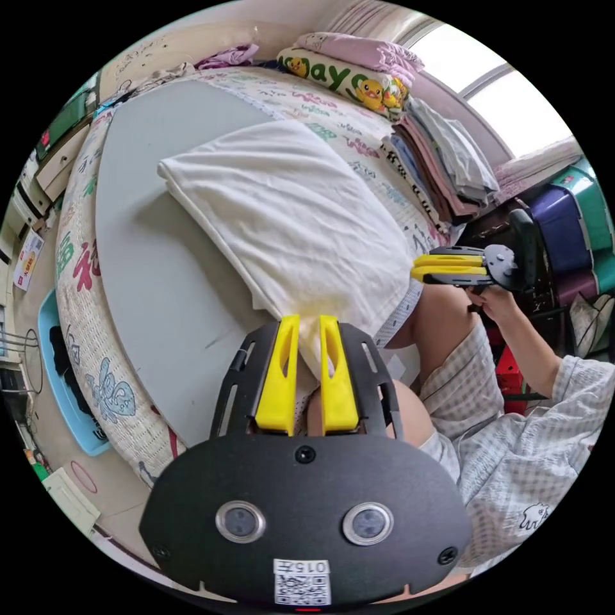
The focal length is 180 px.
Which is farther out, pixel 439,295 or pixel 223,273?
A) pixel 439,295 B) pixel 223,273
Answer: A)
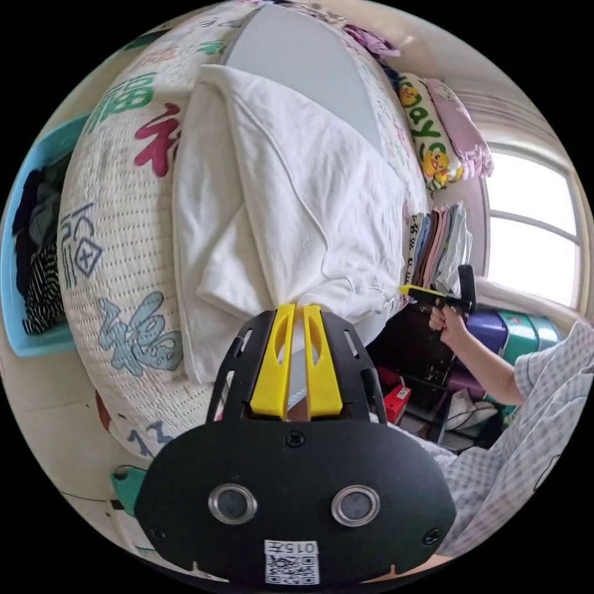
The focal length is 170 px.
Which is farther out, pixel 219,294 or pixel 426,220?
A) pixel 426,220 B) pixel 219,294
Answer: A)
